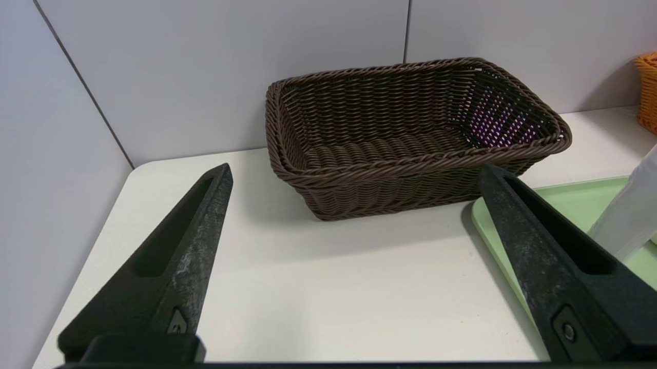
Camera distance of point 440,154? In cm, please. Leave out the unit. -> 30.1
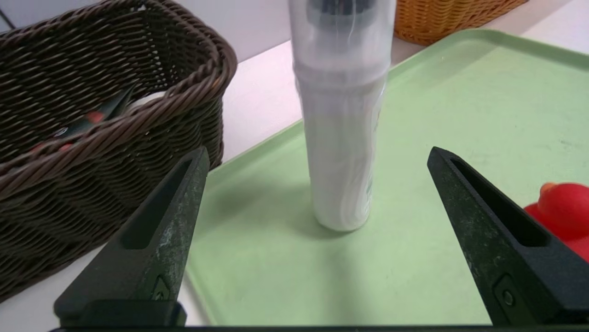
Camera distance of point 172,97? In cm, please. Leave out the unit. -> 15.7
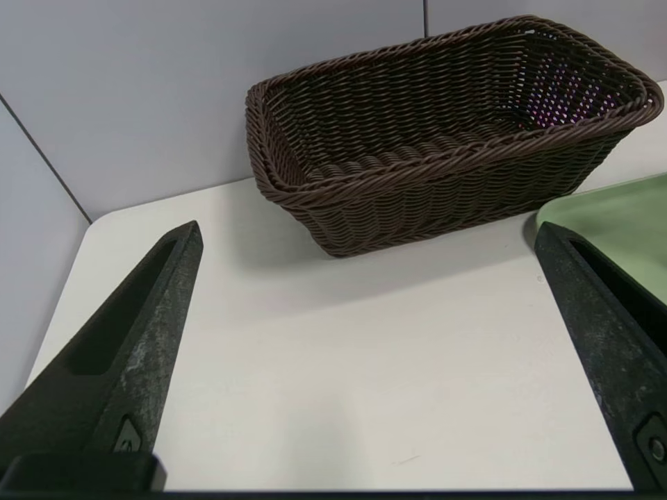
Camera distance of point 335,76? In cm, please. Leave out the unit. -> 43.2
